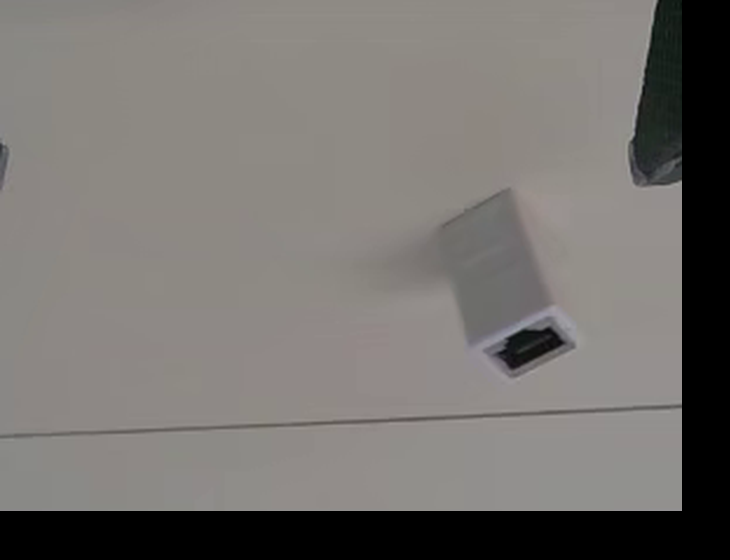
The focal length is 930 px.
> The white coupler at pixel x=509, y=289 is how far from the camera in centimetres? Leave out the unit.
19.2
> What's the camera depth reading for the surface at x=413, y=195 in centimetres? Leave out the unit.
20.3
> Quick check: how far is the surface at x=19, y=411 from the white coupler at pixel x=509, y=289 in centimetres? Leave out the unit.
13.7
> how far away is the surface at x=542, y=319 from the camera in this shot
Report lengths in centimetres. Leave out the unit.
18.8
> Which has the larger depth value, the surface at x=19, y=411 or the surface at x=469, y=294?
surface at x=19, y=411
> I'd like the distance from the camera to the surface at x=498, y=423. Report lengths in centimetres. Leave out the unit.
27.4
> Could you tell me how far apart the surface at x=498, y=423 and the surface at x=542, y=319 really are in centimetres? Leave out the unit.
9.4
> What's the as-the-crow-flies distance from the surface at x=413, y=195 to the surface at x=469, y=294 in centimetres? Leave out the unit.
2.5
